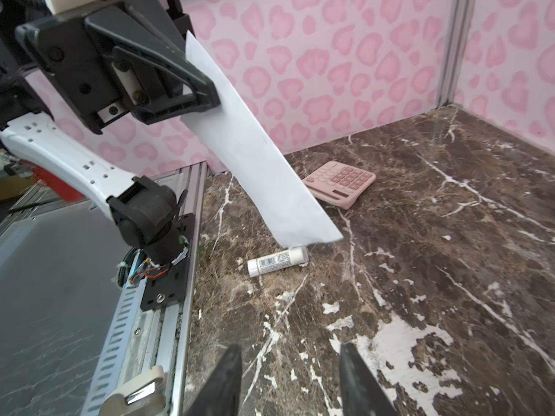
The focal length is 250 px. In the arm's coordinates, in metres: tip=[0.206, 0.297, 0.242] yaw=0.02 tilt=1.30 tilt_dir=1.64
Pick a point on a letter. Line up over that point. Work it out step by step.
Letter: at (254, 156)
Where the gripper would land: below the picture
Error right in the picture ≈ -0.016 m
Error up in the picture ≈ 0.090 m
Picture right, in the arm's axes = (cos(yaw), sin(yaw)) = (cos(0.02), sin(0.02)) = (1.000, 0.020)
Picture up, in the arm's axes = (-sin(yaw), cos(yaw)) = (-0.020, 1.000)
Move = error right × picture right + error up × picture up = -0.016 × (1.000, 0.020) + 0.090 × (-0.020, 1.000) = (-0.018, 0.090) m
Goal = tip + move = (0.206, 0.297) + (-0.018, 0.090) = (0.188, 0.387) m
Distance to move = √((-0.018)² + 0.090²) = 0.092 m
Lined up before the move (within 0.02 m)? 0.092 ≥ 0.02, so no
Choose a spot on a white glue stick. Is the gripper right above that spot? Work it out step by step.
White glue stick: at (277, 261)
Where the gripper would land: below the picture
Error right in the picture ≈ -0.060 m
Error up in the picture ≈ 0.189 m
Picture right, in the arm's axes = (cos(yaw), sin(yaw)) = (cos(0.02), sin(0.02)) = (1.000, 0.020)
Picture up, in the arm's axes = (-sin(yaw), cos(yaw)) = (-0.020, 1.000)
Move = error right × picture right + error up × picture up = -0.060 × (1.000, 0.020) + 0.189 × (-0.020, 1.000) = (-0.064, 0.188) m
Goal = tip + move = (0.206, 0.297) + (-0.064, 0.188) = (0.142, 0.485) m
Distance to move = √((-0.064)² + 0.188²) = 0.199 m
Lined up (within 0.02 m)? 0.199 ≥ 0.02, so no
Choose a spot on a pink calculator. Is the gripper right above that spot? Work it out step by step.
Pink calculator: at (341, 182)
Where the gripper would land: below the picture
Error right in the picture ≈ 0.066 m
Error up in the picture ≈ 0.349 m
Picture right, in the arm's axes = (cos(yaw), sin(yaw)) = (cos(0.02), sin(0.02)) = (1.000, 0.020)
Picture up, in the arm's axes = (-sin(yaw), cos(yaw)) = (-0.020, 1.000)
Move = error right × picture right + error up × picture up = 0.066 × (1.000, 0.020) + 0.349 × (-0.020, 1.000) = (0.059, 0.350) m
Goal = tip + move = (0.206, 0.297) + (0.059, 0.350) = (0.265, 0.647) m
Distance to move = √(0.059² + 0.350²) = 0.355 m
Lined up (within 0.02 m)? 0.355 ≥ 0.02, so no
